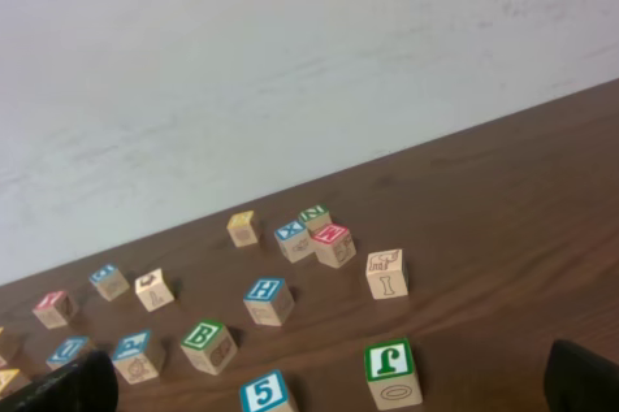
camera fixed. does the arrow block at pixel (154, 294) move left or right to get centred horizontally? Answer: right
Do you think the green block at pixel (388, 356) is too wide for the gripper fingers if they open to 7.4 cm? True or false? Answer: false
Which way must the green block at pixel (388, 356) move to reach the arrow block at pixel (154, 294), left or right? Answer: left
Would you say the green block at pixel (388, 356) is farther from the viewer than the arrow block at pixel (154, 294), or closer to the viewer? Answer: closer
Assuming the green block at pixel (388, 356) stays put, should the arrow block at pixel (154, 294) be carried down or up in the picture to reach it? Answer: down
